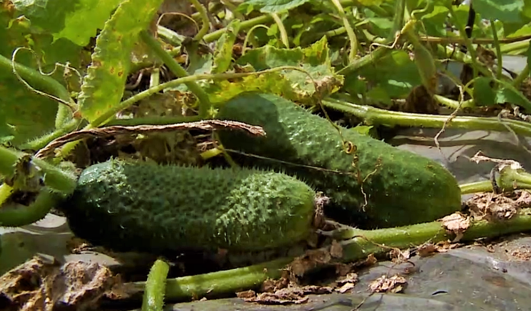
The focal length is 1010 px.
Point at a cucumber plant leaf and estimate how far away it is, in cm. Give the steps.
Pixel: (290, 77)
Endpoints: (211, 85), (341, 76)
Apparent span = √((341 − 211)² + (85 − 76)²) = 130 px
True span ≈ 8.1 cm
Depth = focal length × true span ÷ apparent span = 1010 × 8.1 ÷ 130 = 62.9 cm
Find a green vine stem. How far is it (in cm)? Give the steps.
Pixel: (184, 80)
Endpoints: (95, 121), (303, 70)
Apparent span = √((303 − 95)² + (121 − 70)²) = 214 px
True span ≈ 11.4 cm
Depth = focal length × true span ÷ apparent span = 1010 × 11.4 ÷ 214 = 53.8 cm
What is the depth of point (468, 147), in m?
0.632
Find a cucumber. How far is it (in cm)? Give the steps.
Pixel: (188, 209)
Endpoints: (63, 204), (313, 211)
Apparent span = √((313 − 63)² + (211 − 204)²) = 250 px
True span ≈ 12.3 cm
Depth = focal length × true span ÷ apparent span = 1010 × 12.3 ÷ 250 = 49.7 cm
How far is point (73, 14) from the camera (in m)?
0.557
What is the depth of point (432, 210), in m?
0.525
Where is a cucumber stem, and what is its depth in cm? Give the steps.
Pixel: (222, 281)
Endpoints: (136, 287), (292, 259)
Apparent span = √((292 − 136)² + (287 − 259)²) = 158 px
True span ≈ 7.6 cm
Depth = focal length × true span ÷ apparent span = 1010 × 7.6 ÷ 158 = 48.6 cm
